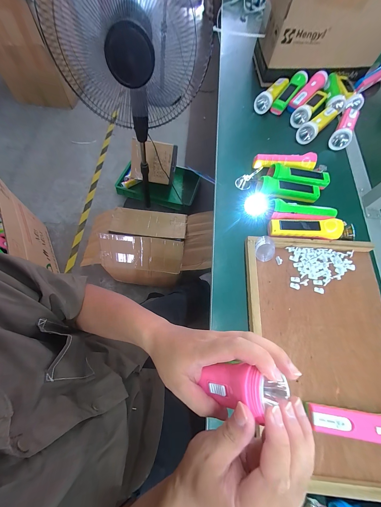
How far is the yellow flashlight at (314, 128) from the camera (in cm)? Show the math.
Edges: (332, 107), (297, 142)
Real size: about 15.6 cm
Apparent size = sqrt((332 - 297)^2 + (142 - 107)^2) = 49 px
Focal length: about 200 px
Depth = focal length * real size / apparent size = 200 * 15.6 / 49 = 63.7 cm
